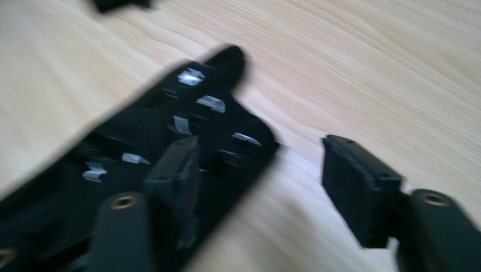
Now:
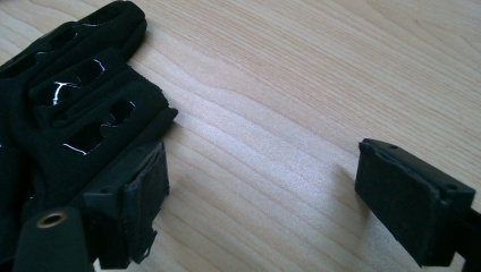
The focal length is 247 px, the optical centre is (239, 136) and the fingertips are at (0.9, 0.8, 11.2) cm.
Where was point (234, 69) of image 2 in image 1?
[324, 111]
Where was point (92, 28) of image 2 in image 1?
[212, 70]
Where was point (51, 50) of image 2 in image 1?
[184, 87]
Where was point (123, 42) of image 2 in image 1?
[234, 81]
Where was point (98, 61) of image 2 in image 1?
[217, 98]
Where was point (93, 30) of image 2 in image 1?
[213, 71]
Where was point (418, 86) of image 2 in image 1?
out of view
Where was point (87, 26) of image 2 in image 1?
[209, 68]
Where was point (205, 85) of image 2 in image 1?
[300, 123]
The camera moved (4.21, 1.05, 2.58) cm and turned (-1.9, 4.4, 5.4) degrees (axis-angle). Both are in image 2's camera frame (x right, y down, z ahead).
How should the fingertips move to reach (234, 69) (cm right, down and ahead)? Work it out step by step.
In image 1: (324, 111)
Lens distortion: small
With the camera's turn undone = (324, 111) rotated by (1.9, -4.4, -5.4) degrees = (301, 96)
Parallax in x = 301 - 234 = 67 px
Pixels from centre = 301 - 239 = 62 px
Depth = (focal length * move right - pixels from centre * move ahead) / parallax = (247 * 4.21 - 62 * 2.58) / 67 = (1039.87 - 159.96) / 67 = 879.91 / 67 = 13.1 cm
Right of the camera = (x - centre x) * depth / focal length = (234 - 239) * 13.1 / 247 = -0.3 cm
Down from the camera = (y - centre y) * depth / focal length = (69 - 136) * 13.1 / 247 = -3.6 cm
Offset = (right, down, depth) - fingertips = (-0.3, -3.6, 13.1) - (0.9, 0.8, 11.2) = (-1.2, -4.4, 1.9) cm
Would closing now pinch that exact spot? no
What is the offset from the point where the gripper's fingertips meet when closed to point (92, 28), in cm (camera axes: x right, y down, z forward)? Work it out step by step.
In image 1: (212, 70)
Lens distortion: small
With the camera's turn undone = (212, 70) rotated by (1.9, -4.4, -5.4) degrees = (186, 64)
Parallax in x = 186 - 92 = 94 px
Pixels from centre = 186 - 239 = -53 px
Depth = (focal length * move right - pixels from centre * move ahead) / parallax = (247 * 4.21 - (-53) * 2.58) / 94 = (1039.87 - (-136.74)) / 94 = 1176.61 / 94 = 12.5 cm
Right of the camera = (x - centre x) * depth / focal length = (92 - 239) * 12.5 / 247 = -7.4 cm
Down from the camera = (y - centre y) * depth / focal length = (28 - 136) * 12.5 / 247 = -5.5 cm
Offset = (right, down, depth) - fingertips = (-7.4, -5.5, 12.5) - (0.9, 0.8, 11.2) = (-8.3, -6.3, 1.3) cm
Would closing now pinch that exact spot? no
